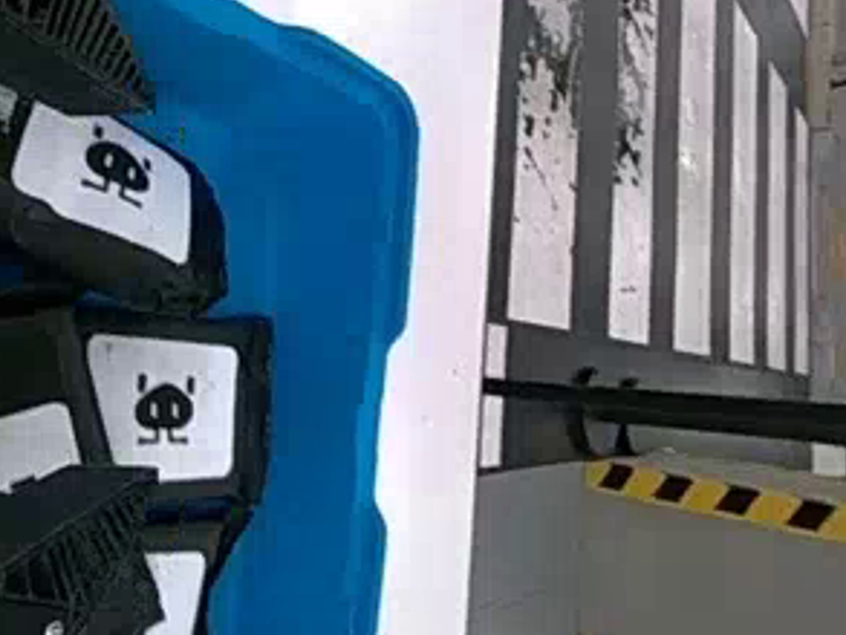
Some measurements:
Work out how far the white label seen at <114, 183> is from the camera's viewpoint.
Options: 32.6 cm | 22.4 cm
22.4 cm
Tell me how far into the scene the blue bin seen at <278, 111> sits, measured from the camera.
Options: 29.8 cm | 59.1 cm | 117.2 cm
29.8 cm
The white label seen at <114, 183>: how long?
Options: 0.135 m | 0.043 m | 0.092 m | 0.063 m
0.063 m
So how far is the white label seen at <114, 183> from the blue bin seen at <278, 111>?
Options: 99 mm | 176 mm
99 mm
